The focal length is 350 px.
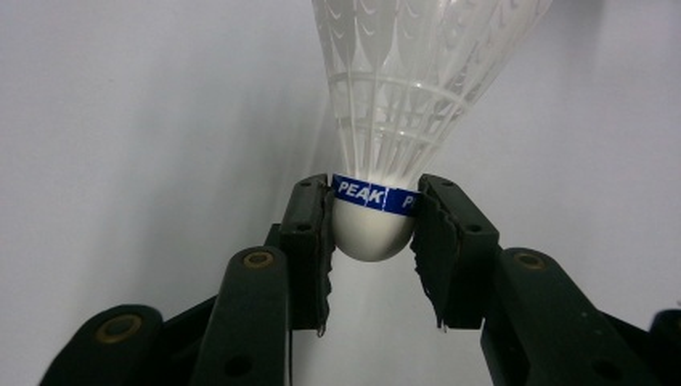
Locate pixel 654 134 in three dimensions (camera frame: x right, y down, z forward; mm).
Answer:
(175, -33, 193)

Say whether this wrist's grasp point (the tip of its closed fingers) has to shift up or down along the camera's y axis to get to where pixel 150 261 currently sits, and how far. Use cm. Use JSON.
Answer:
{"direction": "down", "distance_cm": 2.5}

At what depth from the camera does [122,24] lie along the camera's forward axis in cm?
18.5

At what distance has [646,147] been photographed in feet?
0.628

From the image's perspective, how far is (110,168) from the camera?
0.569 feet

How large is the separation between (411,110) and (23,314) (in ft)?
0.653

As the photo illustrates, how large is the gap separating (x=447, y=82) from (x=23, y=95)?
0.697ft

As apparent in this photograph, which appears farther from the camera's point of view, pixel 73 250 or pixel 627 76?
pixel 627 76

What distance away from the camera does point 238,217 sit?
174 millimetres

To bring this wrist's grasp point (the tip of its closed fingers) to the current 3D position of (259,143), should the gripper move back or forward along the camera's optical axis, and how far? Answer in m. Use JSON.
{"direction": "forward", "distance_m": 0.066}

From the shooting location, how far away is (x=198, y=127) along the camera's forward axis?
0.587 feet

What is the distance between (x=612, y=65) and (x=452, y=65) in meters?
0.188

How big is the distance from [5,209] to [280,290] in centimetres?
18.4

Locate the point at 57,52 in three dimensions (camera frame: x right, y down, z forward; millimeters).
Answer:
(-148, -74, 180)

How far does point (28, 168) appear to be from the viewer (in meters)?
0.171

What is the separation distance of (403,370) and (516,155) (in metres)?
0.125

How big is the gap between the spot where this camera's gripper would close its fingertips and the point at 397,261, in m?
0.070

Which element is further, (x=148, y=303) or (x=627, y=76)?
(x=627, y=76)

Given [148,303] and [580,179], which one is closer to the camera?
[148,303]

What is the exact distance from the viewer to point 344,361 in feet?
0.547

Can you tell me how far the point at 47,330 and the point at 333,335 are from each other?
0.437 ft

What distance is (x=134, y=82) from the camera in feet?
0.592

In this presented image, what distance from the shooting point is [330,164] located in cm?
18.0

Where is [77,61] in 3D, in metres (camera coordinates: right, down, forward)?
(-0.137, -0.069, 0.180)

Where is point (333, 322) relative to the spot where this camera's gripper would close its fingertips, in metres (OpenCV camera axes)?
(-0.013, 0.055, 0.056)
